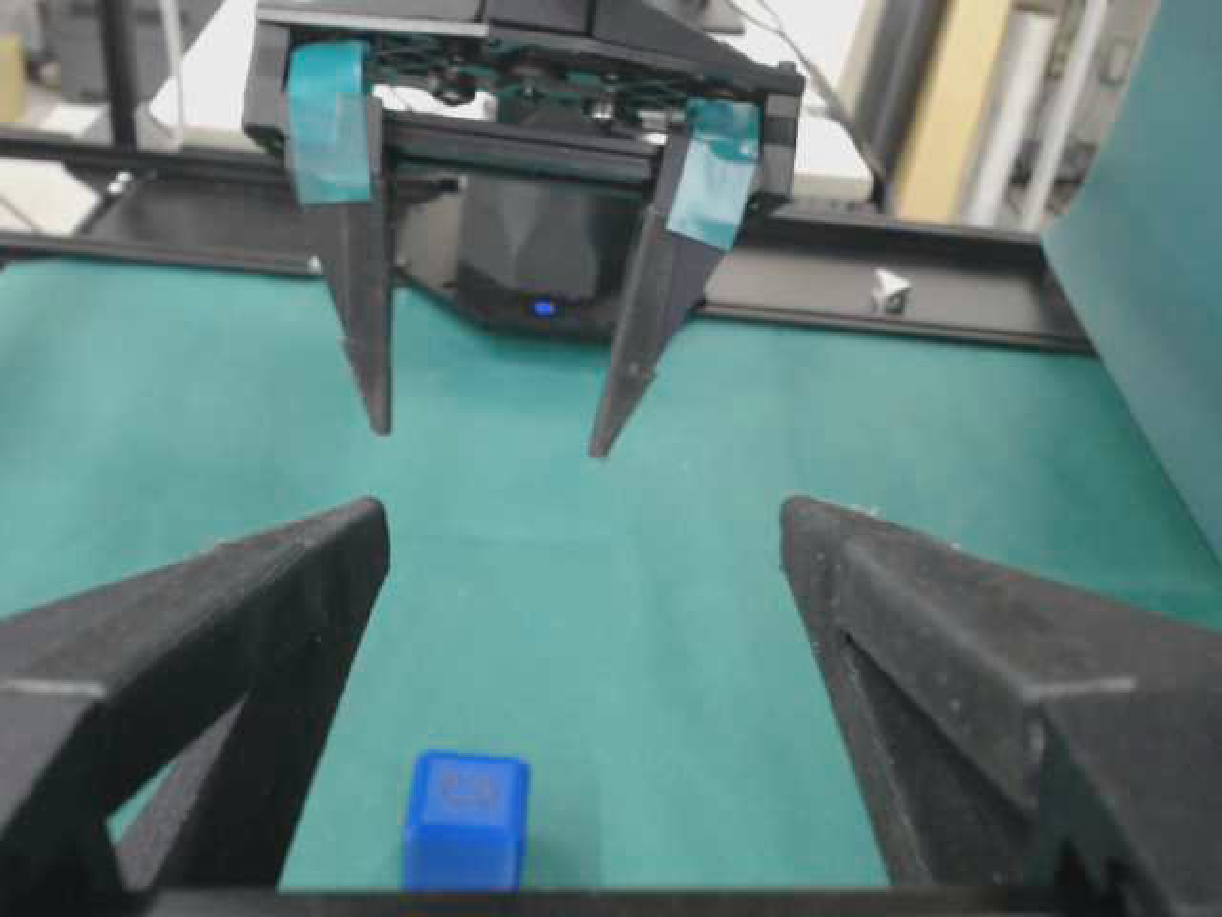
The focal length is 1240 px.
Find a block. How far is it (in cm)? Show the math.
Location: (468, 820)
Opposite edges: (406, 819), (526, 825)
Apparent size = sqrt((526 - 406)^2 + (825 - 819)^2) = 120 px
True size: about 3.9 cm
Depth = focal length * true size / apparent size = 1240 * 3.9 / 120 = 40.3 cm
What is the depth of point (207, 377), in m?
0.657
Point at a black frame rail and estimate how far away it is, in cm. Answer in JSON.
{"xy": [917, 308], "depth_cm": 81.9}
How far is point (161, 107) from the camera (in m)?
0.900
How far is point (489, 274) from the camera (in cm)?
74.9
